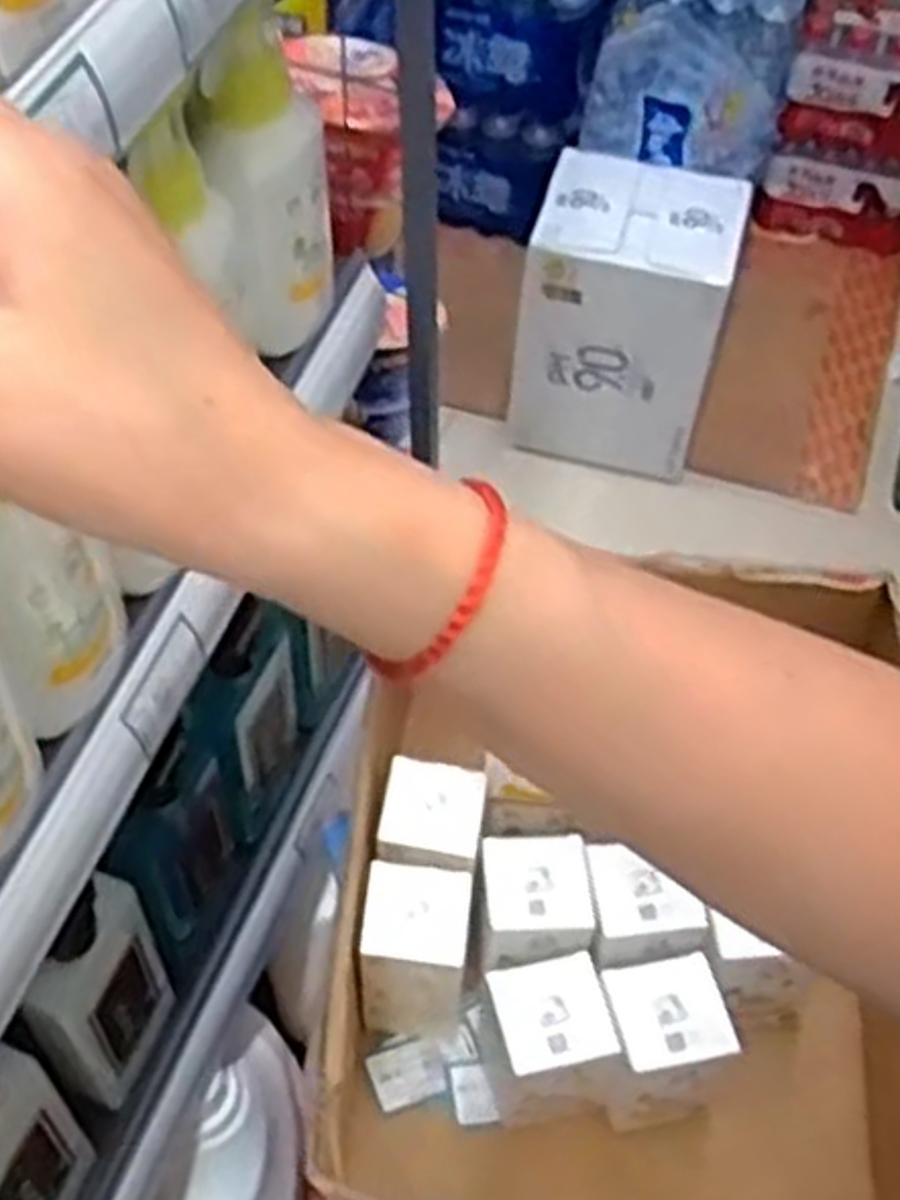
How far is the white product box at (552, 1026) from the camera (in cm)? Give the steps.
Edge pixels: (535, 961), (568, 1110)
Real size ~ 7.6 cm
Apparent size = sqrt((568 - 535)**2 + (1110 - 961)**2) = 153 px
Focal length ~ 1350 px
Depth = focal length * real size / apparent size = 1350 * 7.6 / 153 = 67.1 cm
